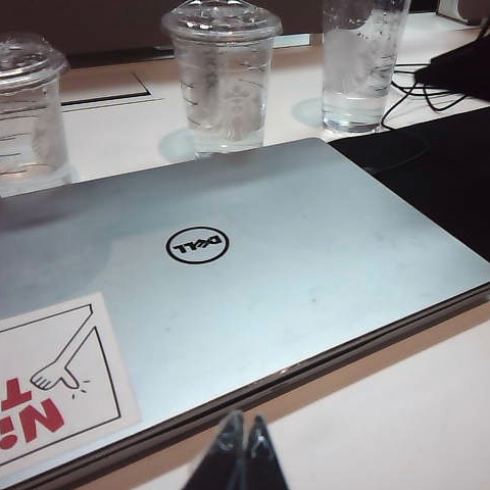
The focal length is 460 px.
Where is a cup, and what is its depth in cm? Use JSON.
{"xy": [221, 38], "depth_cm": 34.9}
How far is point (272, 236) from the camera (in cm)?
31.9
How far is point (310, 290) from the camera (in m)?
0.277
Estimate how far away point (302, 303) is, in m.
0.268
